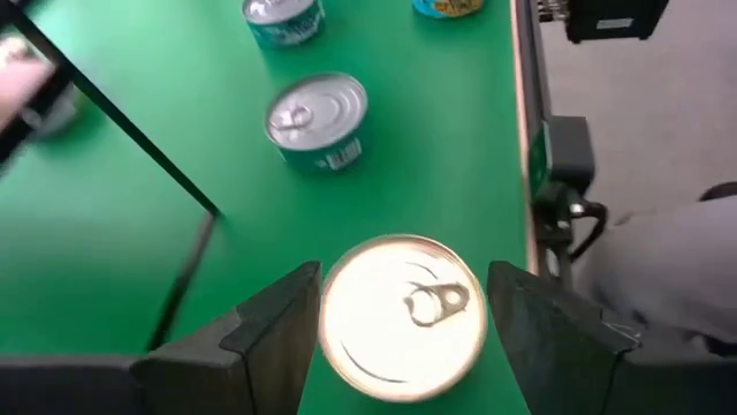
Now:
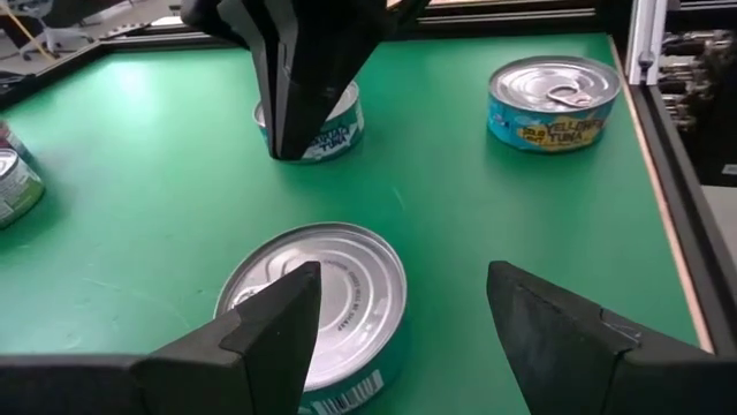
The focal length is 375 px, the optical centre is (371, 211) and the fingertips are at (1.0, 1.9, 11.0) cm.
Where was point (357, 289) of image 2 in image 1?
[340, 105]
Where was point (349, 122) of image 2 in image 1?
[314, 12]
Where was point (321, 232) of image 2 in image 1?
[313, 81]
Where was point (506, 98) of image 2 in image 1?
out of view
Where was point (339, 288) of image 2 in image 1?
[329, 105]
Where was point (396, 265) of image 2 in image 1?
[361, 90]
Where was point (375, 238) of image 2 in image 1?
[348, 78]
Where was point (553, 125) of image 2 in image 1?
out of view
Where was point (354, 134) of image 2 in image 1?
[319, 21]
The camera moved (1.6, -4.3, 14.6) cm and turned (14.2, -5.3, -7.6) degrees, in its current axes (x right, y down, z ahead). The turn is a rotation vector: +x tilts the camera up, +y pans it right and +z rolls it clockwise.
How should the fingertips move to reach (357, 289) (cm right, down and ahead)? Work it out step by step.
In image 1: (340, 105)
Lens distortion: small
Corrected for the turn = (340, 105) rotated by (-14.2, 5.3, 7.6) degrees = (383, 200)
Shift in y = 200 - 289 = -89 px
Pixels from centre = 200 - 211 = -11 px
Depth = (focal length * move down - pixels from centre * move ahead) / shift = (375 * (-4.3) - (-11) * 14.6) / (-89) = (-1612.5 - (-160.6)) / (-89) = -1451.9 / (-89) = 16.3 cm
Right of the camera = (x - centre x) * depth / focal length = (357 - 371) * 16.3 / 375 = -0.6 cm
Down from the camera = (y - centre y) * depth / focal length = (289 - 211) * 16.3 / 375 = 3.4 cm
From the fingertips = (right, down, depth) - fingertips = (-0.6, 3.4, 16.3) - (1.0, 1.9, 11.0) = (-1.6, 1.5, 5.3) cm
Between the fingers? no
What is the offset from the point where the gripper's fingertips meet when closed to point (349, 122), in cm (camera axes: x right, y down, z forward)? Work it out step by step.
In image 1: (314, 12)
Lens distortion: small
Corrected for the turn = (314, 12) rotated by (-14.2, 5.3, 7.6) degrees = (371, 117)
Shift in x = 371 - 349 = 22 px
Pixels from centre = 371 - 371 = 0 px
Depth = (focal length * move right - pixels from centre * move ahead) / shift = (375 * 1.6 - 0 * 14.6) / 22 = (600 - 0) / 22 = 600 / 22 = 27.3 cm
Right of the camera = (x - centre x) * depth / focal length = (349 - 371) * 27.3 / 375 = -1.6 cm
Down from the camera = (y - centre y) * depth / focal length = (122 - 211) * 27.3 / 375 = -6.5 cm
From the fingertips = (right, down, depth) - fingertips = (-1.6, -6.5, 27.3) - (1.0, 1.9, 11.0) = (-2.6, -8.4, 16.3) cm
Between the fingers? no
